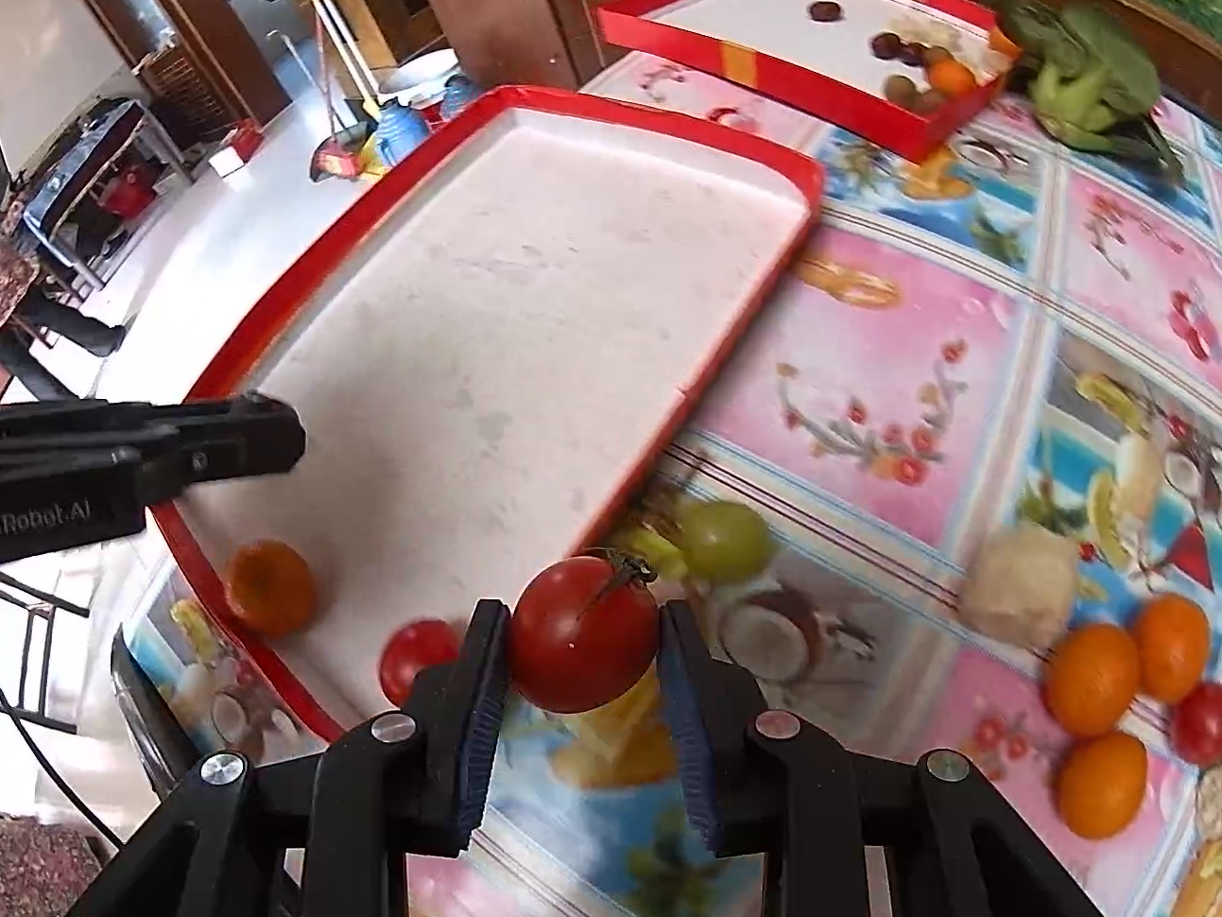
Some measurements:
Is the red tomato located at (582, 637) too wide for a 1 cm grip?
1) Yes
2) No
1
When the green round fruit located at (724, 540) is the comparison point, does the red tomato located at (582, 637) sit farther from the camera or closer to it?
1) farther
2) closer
2
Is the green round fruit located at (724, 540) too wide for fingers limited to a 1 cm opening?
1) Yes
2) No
1
